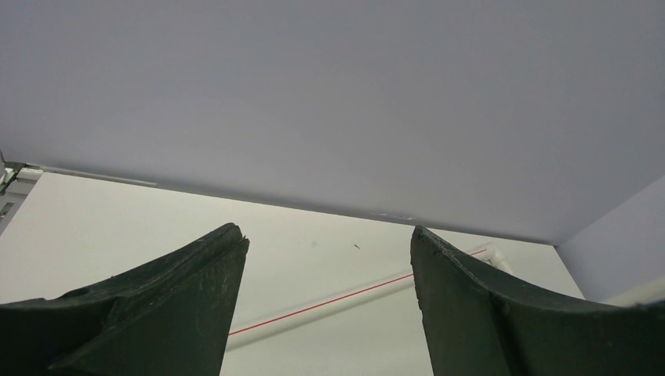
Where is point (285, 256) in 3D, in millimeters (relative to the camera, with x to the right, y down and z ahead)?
(-83, 103, 545)

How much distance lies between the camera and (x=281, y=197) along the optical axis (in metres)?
0.613

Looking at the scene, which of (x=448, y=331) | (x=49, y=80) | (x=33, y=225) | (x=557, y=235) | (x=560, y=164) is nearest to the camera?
(x=448, y=331)

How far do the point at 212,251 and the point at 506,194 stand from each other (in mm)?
667

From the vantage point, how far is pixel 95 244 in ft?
1.520

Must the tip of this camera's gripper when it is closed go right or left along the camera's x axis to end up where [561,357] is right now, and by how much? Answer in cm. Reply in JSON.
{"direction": "right", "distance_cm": 3.8}

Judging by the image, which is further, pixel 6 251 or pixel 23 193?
pixel 23 193

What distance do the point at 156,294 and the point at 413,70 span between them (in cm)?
43.7

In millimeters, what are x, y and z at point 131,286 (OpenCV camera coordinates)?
(-49, 22, 80)

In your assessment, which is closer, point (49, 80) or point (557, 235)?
point (49, 80)

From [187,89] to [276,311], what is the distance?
0.326m

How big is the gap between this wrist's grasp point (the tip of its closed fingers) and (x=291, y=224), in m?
0.447

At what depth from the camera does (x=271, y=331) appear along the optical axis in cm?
46.4

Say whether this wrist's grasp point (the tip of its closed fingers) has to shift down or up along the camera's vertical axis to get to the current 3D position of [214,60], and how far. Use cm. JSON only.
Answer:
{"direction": "up", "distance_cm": 17.9}

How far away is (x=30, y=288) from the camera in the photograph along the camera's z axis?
408mm

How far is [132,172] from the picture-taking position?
54.3cm

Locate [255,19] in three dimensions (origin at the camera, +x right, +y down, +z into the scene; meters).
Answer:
(-0.093, -0.197, 0.384)

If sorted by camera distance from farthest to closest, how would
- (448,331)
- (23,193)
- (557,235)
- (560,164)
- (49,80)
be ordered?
(557,235) > (560,164) > (23,193) > (49,80) > (448,331)

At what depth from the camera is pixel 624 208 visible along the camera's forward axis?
2.555ft

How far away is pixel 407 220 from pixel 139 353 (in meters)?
0.655

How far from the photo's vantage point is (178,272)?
91 mm

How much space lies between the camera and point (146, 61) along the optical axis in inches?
16.22

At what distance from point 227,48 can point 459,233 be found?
588 millimetres

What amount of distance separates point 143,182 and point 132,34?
0.244 meters

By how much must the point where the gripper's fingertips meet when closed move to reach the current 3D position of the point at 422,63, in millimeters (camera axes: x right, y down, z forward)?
(116, -184, 292)

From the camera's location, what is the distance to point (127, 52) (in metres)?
0.402

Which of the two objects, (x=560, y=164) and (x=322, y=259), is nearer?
(x=322, y=259)
